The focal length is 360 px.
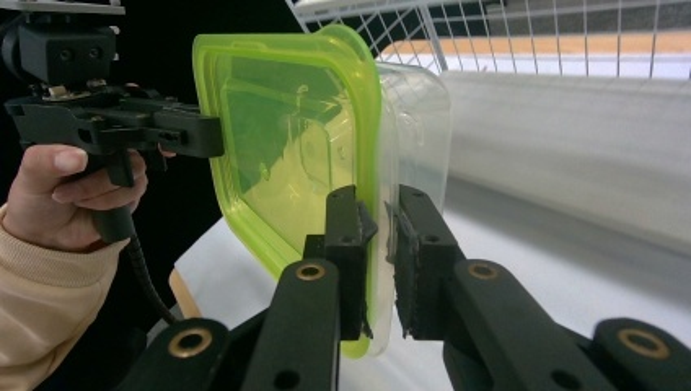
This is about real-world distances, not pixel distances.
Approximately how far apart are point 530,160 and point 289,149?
26.3 cm

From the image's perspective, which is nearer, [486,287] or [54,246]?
[486,287]

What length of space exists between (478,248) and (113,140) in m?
0.28

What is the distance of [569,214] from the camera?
29.1cm

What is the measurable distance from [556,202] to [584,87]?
0.15 metres

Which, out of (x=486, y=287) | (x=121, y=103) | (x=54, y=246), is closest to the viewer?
(x=486, y=287)

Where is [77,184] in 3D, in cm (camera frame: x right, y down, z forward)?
(-18.3, -0.7, 24.0)

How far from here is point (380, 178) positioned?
0.10m

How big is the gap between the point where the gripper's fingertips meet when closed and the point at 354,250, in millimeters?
38

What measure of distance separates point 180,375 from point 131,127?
19.3 cm

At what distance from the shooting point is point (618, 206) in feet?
0.90

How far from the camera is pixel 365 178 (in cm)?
9.6

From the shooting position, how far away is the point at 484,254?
12.09 inches

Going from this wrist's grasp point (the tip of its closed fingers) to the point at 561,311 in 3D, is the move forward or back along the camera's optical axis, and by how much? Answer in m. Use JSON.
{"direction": "forward", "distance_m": 0.139}

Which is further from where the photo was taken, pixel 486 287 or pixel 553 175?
pixel 553 175

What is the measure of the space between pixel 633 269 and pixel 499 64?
30.4 cm

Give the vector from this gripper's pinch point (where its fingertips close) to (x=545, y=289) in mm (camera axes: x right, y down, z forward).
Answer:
(142, 65, 154)

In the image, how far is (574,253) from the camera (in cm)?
27.1

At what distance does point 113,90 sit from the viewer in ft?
0.80

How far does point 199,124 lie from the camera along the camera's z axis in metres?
0.20

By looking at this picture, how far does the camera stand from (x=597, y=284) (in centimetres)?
25.1

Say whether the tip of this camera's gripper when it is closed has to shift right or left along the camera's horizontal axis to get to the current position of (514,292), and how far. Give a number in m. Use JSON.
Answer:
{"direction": "right", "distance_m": 0.020}

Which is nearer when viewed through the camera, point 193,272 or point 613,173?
point 613,173

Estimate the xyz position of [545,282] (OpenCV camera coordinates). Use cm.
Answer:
(15.3, 6.7, 26.9)

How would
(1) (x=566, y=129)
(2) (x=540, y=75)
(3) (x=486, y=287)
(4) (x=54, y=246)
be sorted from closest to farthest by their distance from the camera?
1. (3) (x=486, y=287)
2. (4) (x=54, y=246)
3. (1) (x=566, y=129)
4. (2) (x=540, y=75)

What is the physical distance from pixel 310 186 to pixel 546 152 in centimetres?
26.8

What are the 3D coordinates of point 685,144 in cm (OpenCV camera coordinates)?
(26.9, -4.0, 27.9)
